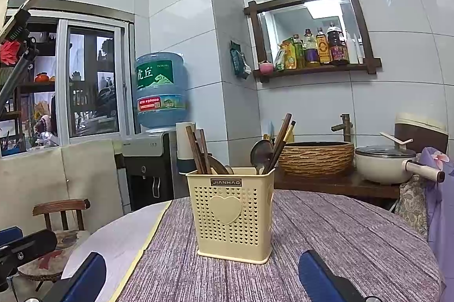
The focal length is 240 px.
Placing a thin print of this photo face down on a lightbox and looking down through the paper, which side would the wicker basin located at (301, 158) appear on: right or left? left
Would the pot located at (377, 163) have to move rightward in the picture to reach its centre? no
